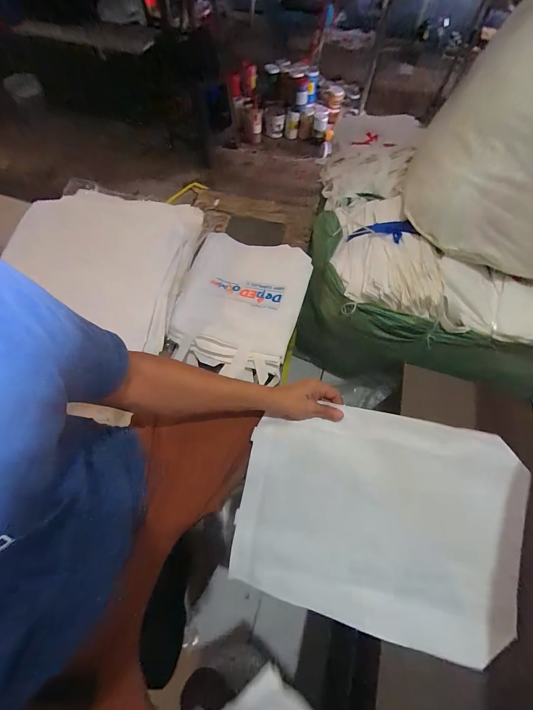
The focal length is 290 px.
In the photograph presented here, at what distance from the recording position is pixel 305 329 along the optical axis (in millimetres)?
1018

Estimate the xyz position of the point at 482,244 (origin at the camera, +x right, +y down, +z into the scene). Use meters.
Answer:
(0.569, -0.292, 0.774)

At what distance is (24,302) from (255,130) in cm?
236.2

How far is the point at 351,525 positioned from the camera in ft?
1.61

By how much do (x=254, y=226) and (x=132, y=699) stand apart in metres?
1.13

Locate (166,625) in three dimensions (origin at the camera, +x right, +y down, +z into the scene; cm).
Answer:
(-18.0, 48.9, 53.1)

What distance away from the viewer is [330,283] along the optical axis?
84.1cm

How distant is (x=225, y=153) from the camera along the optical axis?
207.0cm

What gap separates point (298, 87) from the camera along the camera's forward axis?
1890 mm

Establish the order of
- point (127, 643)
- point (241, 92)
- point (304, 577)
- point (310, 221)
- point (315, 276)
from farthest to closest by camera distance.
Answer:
1. point (241, 92)
2. point (310, 221)
3. point (315, 276)
4. point (304, 577)
5. point (127, 643)

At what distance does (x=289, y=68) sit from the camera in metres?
1.79

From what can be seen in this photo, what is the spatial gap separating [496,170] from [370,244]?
1.009ft

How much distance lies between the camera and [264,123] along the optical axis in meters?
2.03

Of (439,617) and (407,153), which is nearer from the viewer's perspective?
(439,617)

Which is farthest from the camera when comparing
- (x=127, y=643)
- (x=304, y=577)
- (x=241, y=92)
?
(x=241, y=92)

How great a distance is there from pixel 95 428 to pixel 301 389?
33.5cm

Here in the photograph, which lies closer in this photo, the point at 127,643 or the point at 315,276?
the point at 127,643

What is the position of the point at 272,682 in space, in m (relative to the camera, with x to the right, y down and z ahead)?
(0.008, 0.453, 0.406)

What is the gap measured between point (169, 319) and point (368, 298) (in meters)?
0.53

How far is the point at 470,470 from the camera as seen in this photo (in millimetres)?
453

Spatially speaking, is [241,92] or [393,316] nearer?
[393,316]

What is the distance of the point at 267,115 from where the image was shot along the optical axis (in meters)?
1.95

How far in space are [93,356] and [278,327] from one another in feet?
1.53
